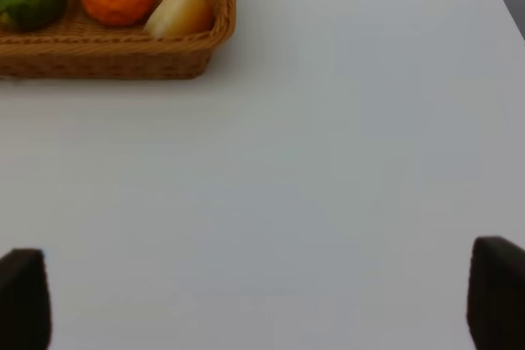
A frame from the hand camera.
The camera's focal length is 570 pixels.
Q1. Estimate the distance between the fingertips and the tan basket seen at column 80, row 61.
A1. 422 mm

